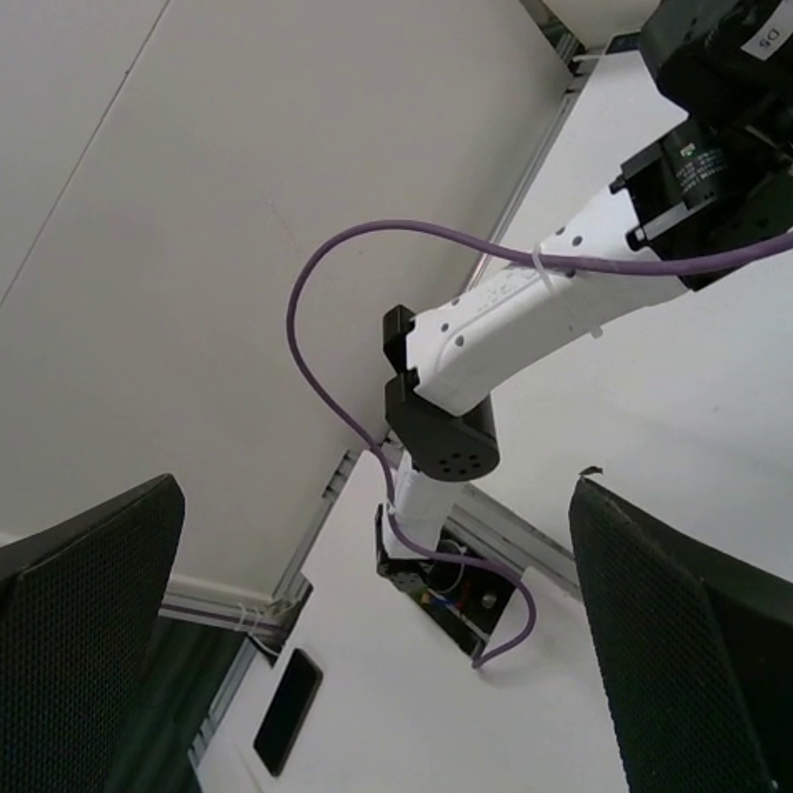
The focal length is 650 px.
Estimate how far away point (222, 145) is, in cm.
83.6
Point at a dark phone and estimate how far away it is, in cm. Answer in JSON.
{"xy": [287, 712], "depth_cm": 95.4}
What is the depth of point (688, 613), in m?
0.09
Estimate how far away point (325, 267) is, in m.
0.97
